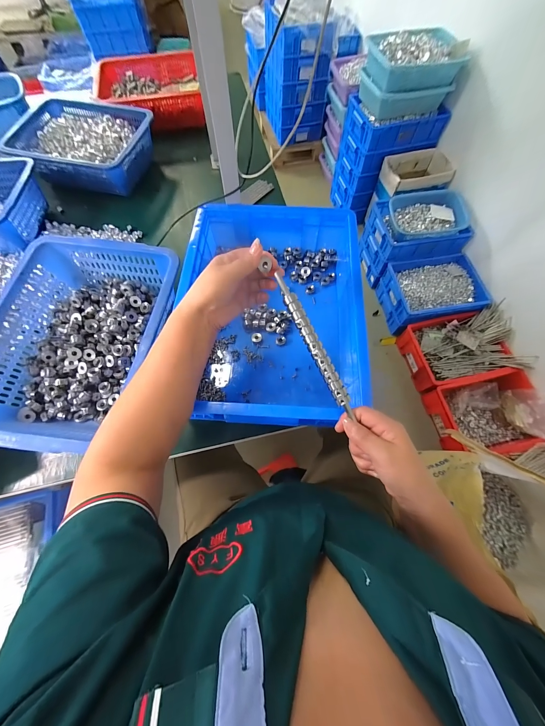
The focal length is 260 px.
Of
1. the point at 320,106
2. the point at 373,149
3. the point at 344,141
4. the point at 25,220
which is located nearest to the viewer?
the point at 25,220

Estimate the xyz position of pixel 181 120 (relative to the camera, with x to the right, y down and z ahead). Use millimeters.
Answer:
(-260, -694, 740)

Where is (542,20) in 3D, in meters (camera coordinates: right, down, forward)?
(1.137, -1.444, 1.090)

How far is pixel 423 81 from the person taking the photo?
1159mm

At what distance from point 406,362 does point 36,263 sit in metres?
1.38

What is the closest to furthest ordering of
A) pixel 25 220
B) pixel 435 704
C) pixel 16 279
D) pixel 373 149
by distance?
pixel 435 704 < pixel 16 279 < pixel 25 220 < pixel 373 149

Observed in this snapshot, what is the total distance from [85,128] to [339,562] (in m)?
1.03

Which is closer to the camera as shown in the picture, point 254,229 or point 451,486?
point 254,229

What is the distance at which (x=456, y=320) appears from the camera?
52.32 inches

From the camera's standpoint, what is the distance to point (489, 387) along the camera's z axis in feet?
4.00

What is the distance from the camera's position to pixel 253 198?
2.229ft

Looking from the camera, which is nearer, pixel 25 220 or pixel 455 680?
pixel 455 680

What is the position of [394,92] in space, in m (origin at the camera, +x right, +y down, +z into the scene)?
(0.551, -1.222, 1.168)

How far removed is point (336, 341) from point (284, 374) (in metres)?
0.13

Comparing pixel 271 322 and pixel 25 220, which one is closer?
pixel 271 322

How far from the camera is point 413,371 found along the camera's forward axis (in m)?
1.27

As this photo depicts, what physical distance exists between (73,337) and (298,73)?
2.02m

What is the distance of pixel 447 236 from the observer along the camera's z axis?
1.29m

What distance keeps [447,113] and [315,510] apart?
6.460 feet

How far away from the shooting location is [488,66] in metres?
1.37

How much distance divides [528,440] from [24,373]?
1.67 metres

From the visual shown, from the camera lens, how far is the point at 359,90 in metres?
1.29

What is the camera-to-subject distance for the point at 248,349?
49.9 centimetres
